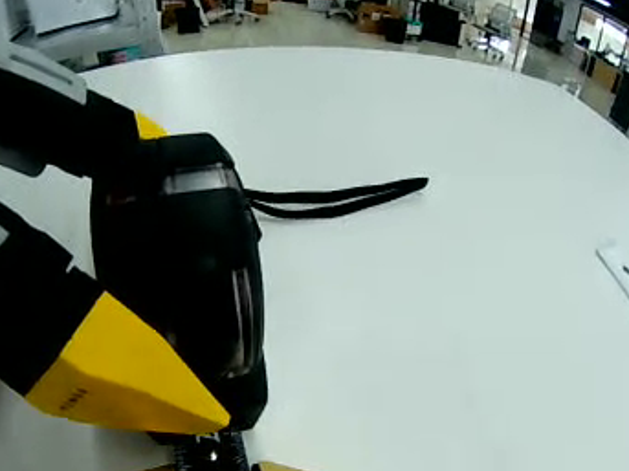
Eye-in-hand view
depth at the tape measure at (x=200, y=262) (metres) ... 0.09
depth to the spot at pixel (x=408, y=288) (metres) ... 0.19
direct distance the tape measure at (x=200, y=262)–the spot at pixel (x=160, y=120) (metres) ... 0.25
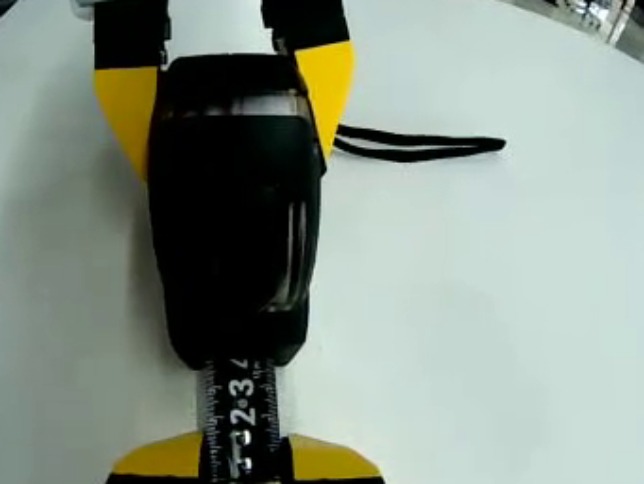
depth at the thin black strap at (x=414, y=142) (metres) ... 0.22
depth to the spot at pixel (x=85, y=23) (metres) ... 0.27
direct distance the thin black strap at (x=414, y=142)–the case at (x=235, y=227) (metres) ... 0.15
